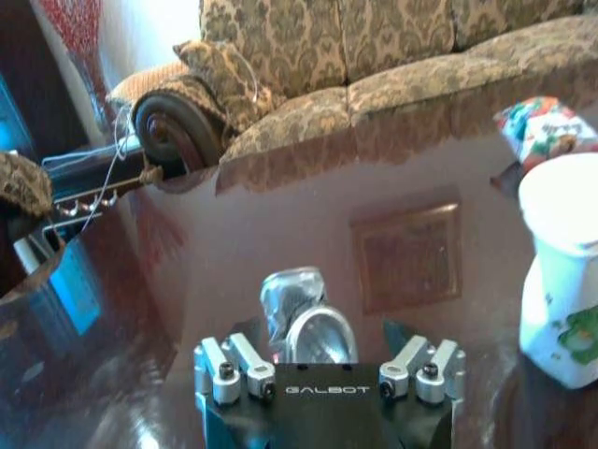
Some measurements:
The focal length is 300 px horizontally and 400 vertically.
Okay, how far behind the spot at (159, 99) does the spot at (89, 86) sit? Answer: Around 0.72 meters.
Checking: how far is the spot at (377, 36) from my camera right now? Answer: Around 1.47 meters.
Find the depth of the spot at (279, 123). Answer: Around 1.14 meters.
camera to the spot at (45, 112) distance pls Answer: Around 1.91 meters.
